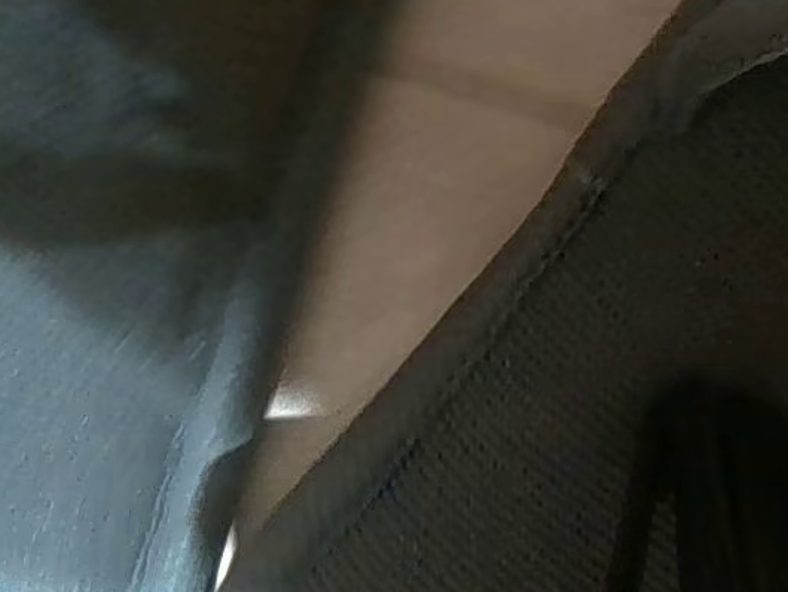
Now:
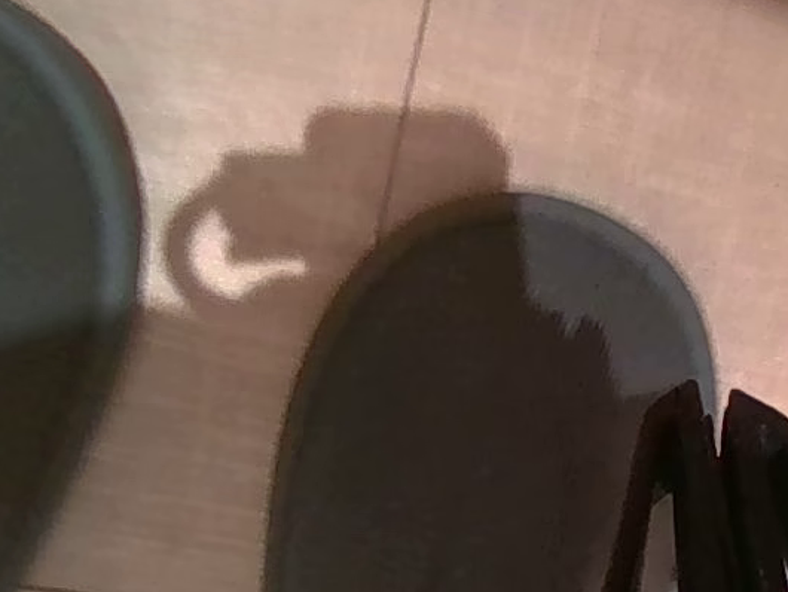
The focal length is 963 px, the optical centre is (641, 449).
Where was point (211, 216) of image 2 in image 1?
out of view
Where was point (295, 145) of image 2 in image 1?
out of view
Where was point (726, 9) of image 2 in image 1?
out of view
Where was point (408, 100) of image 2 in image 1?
out of view
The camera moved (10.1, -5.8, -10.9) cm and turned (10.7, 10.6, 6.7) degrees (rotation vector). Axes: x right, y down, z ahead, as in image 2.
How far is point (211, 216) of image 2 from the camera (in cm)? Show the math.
Same point in image 1: out of view, so can't triangulate
Estimated depth ≈ 22.3 cm
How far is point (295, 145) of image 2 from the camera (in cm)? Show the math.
Same point in image 1: out of view, so can't triangulate
Estimated depth ≈ 22.8 cm
